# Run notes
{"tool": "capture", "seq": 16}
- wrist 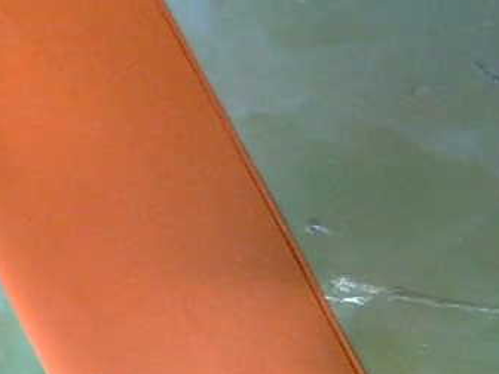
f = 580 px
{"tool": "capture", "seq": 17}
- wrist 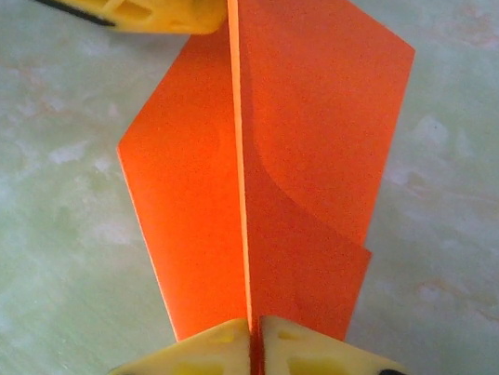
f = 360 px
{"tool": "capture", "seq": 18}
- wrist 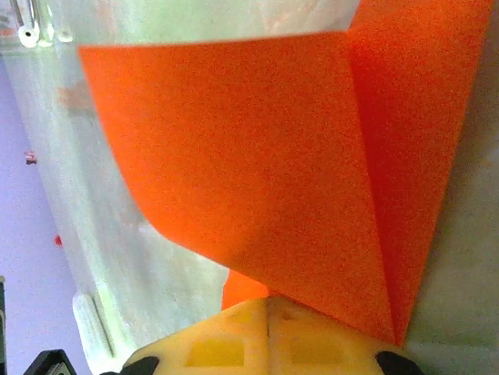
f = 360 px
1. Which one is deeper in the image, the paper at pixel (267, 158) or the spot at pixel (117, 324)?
My answer is the spot at pixel (117, 324).
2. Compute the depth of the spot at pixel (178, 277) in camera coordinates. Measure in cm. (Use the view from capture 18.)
It's about 16.1cm away.
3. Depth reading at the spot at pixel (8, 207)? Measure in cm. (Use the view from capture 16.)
Somewhere near 14.5cm.
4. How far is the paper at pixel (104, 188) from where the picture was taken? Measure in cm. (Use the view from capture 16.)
Around 12.0cm.
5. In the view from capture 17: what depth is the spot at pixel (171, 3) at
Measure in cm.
Its depth is about 11.4cm.
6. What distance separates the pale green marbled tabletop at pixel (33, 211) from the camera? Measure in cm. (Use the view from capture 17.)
Close to 12.9cm.
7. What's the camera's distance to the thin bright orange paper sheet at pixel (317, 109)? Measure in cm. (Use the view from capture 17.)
I'd estimate 14.7cm.
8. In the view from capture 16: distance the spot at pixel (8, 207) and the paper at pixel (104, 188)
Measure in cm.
Estimated: 4.2cm.
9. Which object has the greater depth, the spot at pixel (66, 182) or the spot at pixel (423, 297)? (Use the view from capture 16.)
The spot at pixel (66, 182) is farther.
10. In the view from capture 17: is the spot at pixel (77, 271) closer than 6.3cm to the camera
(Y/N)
N.
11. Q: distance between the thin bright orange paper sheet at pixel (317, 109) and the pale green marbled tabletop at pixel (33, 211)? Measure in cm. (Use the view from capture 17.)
It comes to 11.4cm.
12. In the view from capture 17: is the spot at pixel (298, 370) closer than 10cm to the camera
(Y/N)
Y.
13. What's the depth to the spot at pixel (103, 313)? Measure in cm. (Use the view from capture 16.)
Around 13.8cm.
